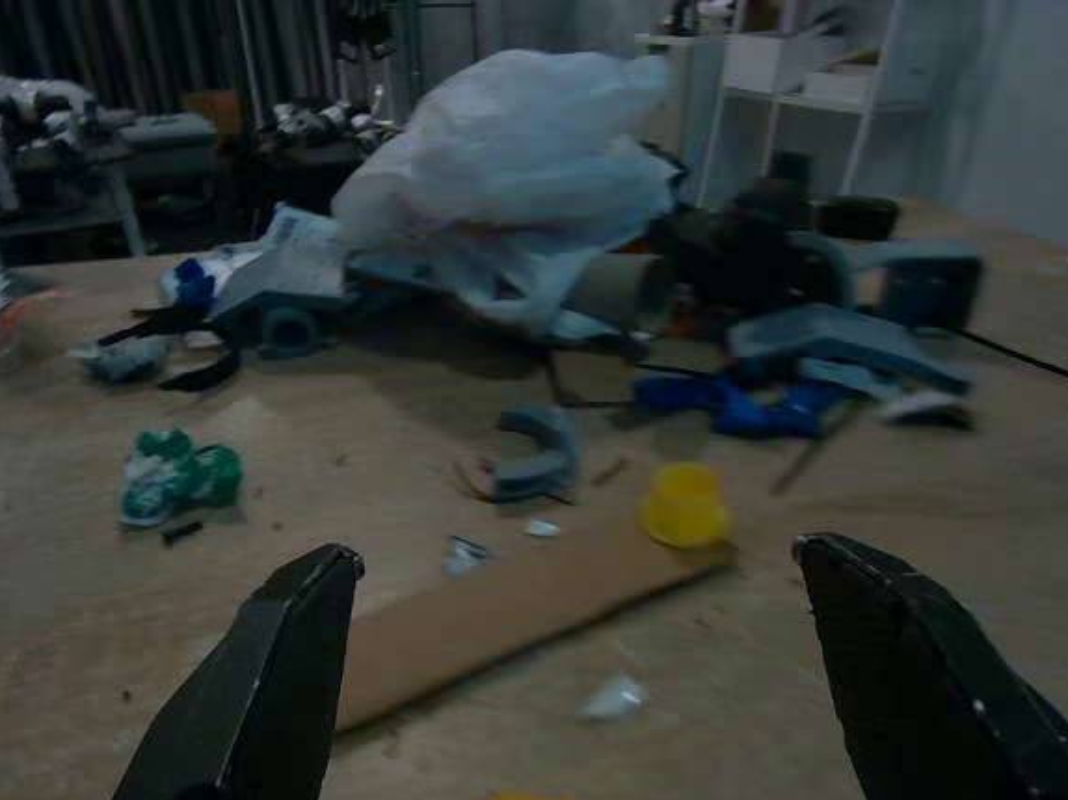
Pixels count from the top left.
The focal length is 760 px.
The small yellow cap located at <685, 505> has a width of three centimetres.
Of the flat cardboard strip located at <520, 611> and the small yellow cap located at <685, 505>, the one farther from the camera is the small yellow cap.
